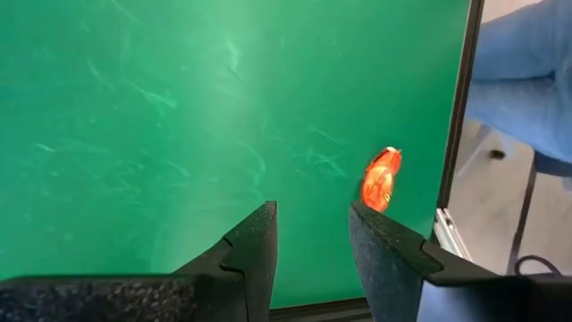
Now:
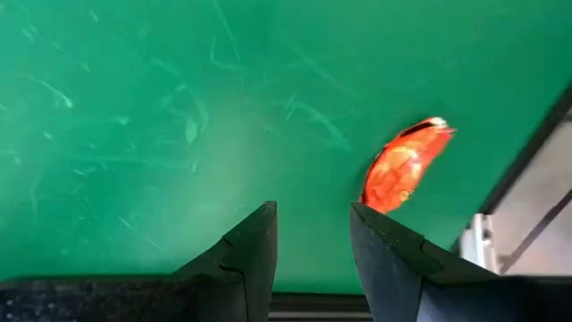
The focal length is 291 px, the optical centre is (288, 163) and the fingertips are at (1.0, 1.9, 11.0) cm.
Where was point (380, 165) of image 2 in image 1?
[367, 181]
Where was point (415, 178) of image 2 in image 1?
[390, 184]
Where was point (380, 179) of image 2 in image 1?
[370, 190]
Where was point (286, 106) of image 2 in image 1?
[306, 156]
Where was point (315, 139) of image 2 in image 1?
[325, 173]
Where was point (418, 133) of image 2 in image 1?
[383, 156]
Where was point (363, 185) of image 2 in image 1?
[361, 197]
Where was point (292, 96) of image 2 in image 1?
[309, 149]
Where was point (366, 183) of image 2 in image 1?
[363, 195]
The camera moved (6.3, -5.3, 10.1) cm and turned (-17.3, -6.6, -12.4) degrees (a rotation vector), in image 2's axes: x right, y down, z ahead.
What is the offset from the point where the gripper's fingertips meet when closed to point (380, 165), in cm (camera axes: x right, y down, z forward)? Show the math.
In image 1: (367, 181)
Lens distortion: small
Without the rotation = (367, 181) rotated by (17.3, 6.6, 12.4) degrees = (410, 113)
Disparity in y = 113 - 165 = -52 px
Pixels from centre = 113 - 163 = -50 px
Depth = (focal length · move down - pixels from centre · move ahead) / disparity = (291 · (-5.3) - (-50) · 10.1) / (-52) = (-1542.3 - (-505)) / (-52) = -1037.3 / (-52) = 19.9 cm
Right of the camera = (x - centre x) · depth / focal length = (380 - 288) · 19.9 / 291 = 6.3 cm
Down from the camera = (y - centre y) · depth / focal length = (165 - 163) · 19.9 / 291 = 0.1 cm
From the fingertips = (right, down, depth) - fingertips = (6.3, 0.1, 19.9) - (1.0, 1.9, 11.0) = (5.3, -1.8, 8.9) cm
If I closed now, would that point be between the fingertips? no
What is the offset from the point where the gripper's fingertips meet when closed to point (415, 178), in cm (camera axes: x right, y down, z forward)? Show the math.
In image 1: (390, 184)
Lens distortion: small
Without the rotation = (390, 184) rotated by (17.3, 6.6, 12.4) degrees = (433, 121)
Disparity in y = 121 - 178 = -57 px
Pixels from centre = 121 - 163 = -42 px
Depth = (focal length · move down - pixels from centre · move ahead) / disparity = (291 · (-5.3) - (-42) · 10.1) / (-57) = (-1542.3 - (-424.2)) / (-57) = -1118.1 / (-57) = 19.6 cm
Right of the camera = (x - centre x) · depth / focal length = (415 - 288) · 19.6 / 291 = 8.6 cm
Down from the camera = (y - centre y) · depth / focal length = (178 - 163) · 19.6 / 291 = 1.0 cm
From the fingertips = (right, down, depth) - fingertips = (8.6, 1.0, 19.6) - (1.0, 1.9, 11.0) = (7.6, -0.9, 8.6) cm
If I closed now, would that point be between the fingertips? no
